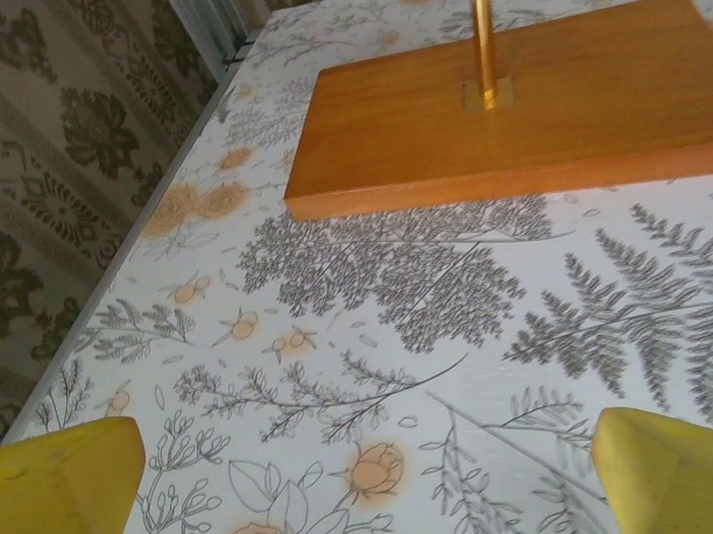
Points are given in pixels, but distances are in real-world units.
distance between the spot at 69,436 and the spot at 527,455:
13.2 centimetres.
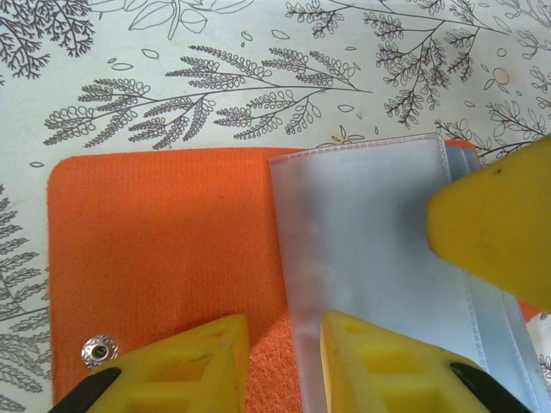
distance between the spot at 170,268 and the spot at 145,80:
6.1 centimetres.
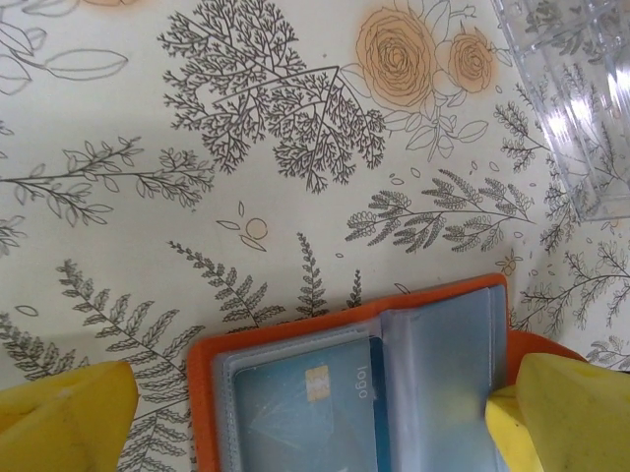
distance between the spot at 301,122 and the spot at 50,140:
7.7 centimetres.
